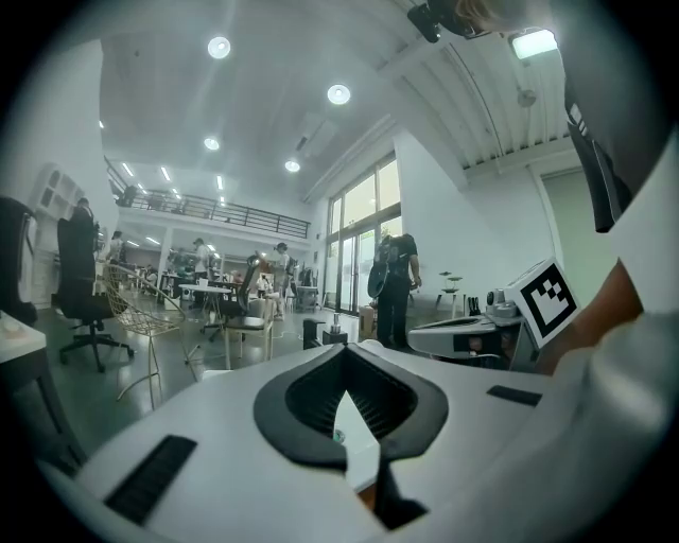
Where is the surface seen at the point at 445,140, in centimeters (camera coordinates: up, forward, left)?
(158.3, 145.1, -127.7)

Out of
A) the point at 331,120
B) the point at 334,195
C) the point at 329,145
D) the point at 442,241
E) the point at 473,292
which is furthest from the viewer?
the point at 334,195

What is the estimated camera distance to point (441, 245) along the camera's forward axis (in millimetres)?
2299

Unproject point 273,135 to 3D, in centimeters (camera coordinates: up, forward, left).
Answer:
(400.5, 376.1, 204.0)

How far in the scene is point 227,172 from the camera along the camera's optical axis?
15.599 feet

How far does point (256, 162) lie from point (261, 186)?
92.7 centimetres

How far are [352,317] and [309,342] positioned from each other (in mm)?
3842

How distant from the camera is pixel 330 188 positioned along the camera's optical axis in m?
5.62

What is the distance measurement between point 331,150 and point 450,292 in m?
4.99

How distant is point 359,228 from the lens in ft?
14.54

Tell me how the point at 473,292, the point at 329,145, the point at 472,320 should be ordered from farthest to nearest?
the point at 329,145, the point at 473,292, the point at 472,320

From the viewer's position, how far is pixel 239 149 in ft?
13.31

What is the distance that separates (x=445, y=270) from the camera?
87.66 inches

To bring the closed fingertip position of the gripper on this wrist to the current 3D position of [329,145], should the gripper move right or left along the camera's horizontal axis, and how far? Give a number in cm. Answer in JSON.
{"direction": "left", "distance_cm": 37.1}

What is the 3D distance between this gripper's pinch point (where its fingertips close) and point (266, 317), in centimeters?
122.0

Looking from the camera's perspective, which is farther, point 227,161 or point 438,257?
point 227,161

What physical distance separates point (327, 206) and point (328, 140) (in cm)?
246.0

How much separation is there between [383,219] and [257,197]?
4.74m

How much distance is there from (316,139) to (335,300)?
4985 mm

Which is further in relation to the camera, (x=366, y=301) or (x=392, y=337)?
(x=366, y=301)

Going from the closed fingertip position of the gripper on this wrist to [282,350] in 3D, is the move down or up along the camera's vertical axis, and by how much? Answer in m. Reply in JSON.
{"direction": "down", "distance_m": 0.870}

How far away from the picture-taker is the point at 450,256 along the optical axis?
2.18 metres

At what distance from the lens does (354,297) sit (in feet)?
14.20

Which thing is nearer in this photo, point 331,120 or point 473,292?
point 473,292

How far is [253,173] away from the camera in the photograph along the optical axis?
16.648 feet

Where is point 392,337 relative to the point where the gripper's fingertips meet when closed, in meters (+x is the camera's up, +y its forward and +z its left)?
(-0.891, 1.920, -0.681)

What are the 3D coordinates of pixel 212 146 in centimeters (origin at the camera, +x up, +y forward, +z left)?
(372.1, 337.1, 391.9)
